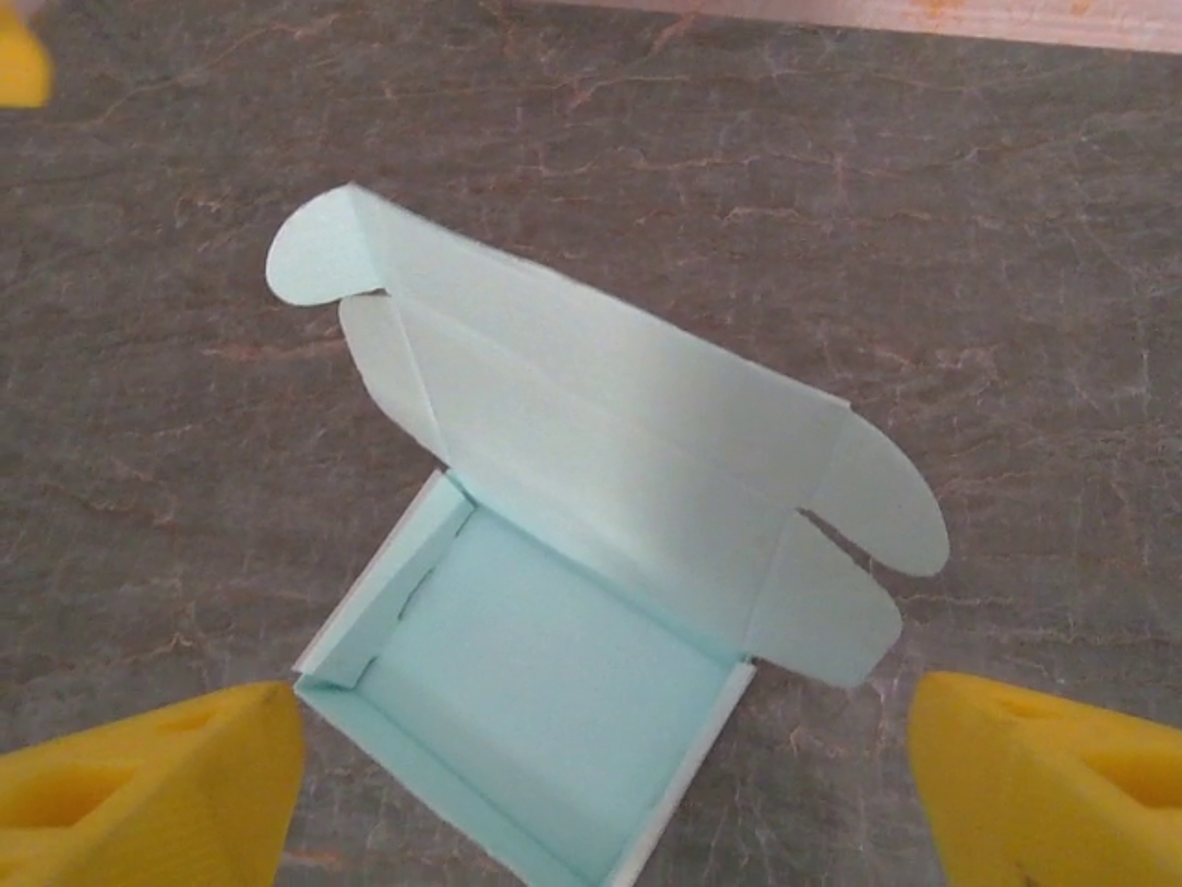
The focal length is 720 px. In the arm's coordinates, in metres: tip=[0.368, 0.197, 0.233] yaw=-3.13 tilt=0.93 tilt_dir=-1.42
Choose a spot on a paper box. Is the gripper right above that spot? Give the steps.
Paper box: at (543, 645)
Where the gripper would land: (697, 763)
Offset right in the picture ≈ -0.065 m
Offset up in the picture ≈ 0.049 m
Picture right, in the arm's axes = (cos(yaw), sin(yaw)) = (cos(-3.13), sin(-3.13)) = (-1.000, -0.012)
Picture up, in the arm's axes = (-sin(yaw), cos(yaw)) = (0.012, -1.000)
Move = offset right × picture right + offset up × picture up = -0.065 × (-1.000, -0.012) + 0.049 × (0.012, -1.000) = (0.066, -0.048) m
Goal = tip + move = (0.368, 0.197) + (0.066, -0.048) = (0.434, 0.149) m
Distance to move = √(0.066² + (-0.048)²) = 0.082 m
Lined up (within 0.02 m)? 0.082 ≥ 0.02, so no
